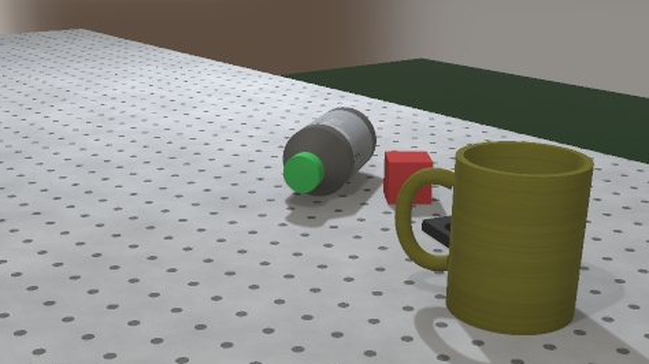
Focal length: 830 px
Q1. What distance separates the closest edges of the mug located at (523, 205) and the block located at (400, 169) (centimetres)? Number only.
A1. 16

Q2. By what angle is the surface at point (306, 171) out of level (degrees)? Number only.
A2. 90

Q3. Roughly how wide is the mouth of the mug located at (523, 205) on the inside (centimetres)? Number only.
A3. 7

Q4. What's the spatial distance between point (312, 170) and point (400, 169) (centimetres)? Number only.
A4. 7

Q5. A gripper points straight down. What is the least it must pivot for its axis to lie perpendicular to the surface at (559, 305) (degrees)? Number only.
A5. 90

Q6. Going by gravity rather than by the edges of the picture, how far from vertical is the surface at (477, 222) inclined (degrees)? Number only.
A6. 0

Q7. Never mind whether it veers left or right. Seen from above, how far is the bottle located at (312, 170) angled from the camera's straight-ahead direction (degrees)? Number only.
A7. 18

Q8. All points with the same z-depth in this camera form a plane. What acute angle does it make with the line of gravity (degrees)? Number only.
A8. 17

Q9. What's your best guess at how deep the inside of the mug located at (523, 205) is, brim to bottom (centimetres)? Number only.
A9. 9

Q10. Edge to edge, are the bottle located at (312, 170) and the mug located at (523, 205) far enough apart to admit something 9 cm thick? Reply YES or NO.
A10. YES.

